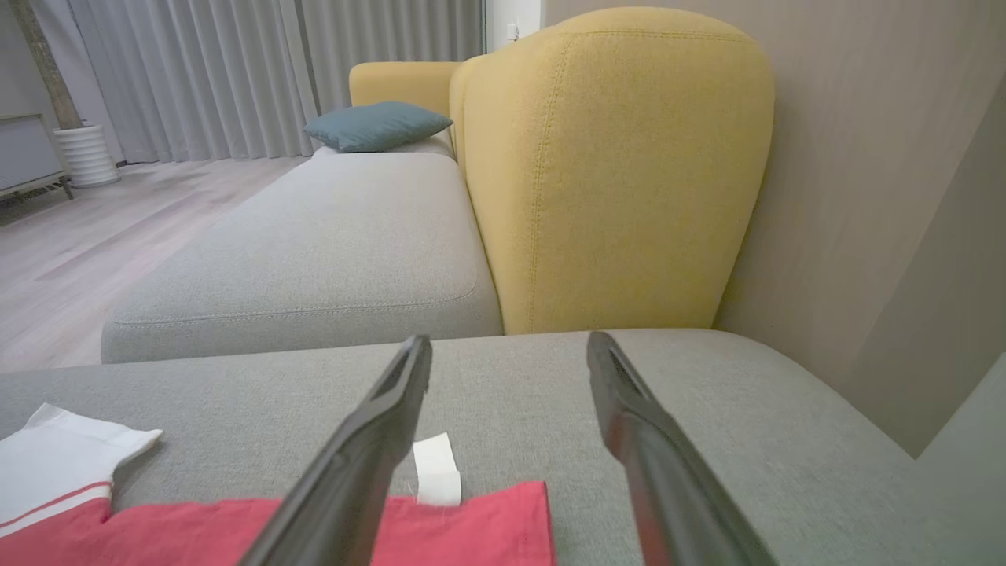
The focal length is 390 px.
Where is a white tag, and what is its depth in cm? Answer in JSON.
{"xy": [437, 471], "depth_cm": 25.1}
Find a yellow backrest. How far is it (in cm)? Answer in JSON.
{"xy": [613, 173], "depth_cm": 42.5}
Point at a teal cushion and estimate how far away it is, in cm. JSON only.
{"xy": [377, 124], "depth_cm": 146.6}
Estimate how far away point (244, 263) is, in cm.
57.7
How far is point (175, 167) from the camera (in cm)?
294.8
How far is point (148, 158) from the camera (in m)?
3.12
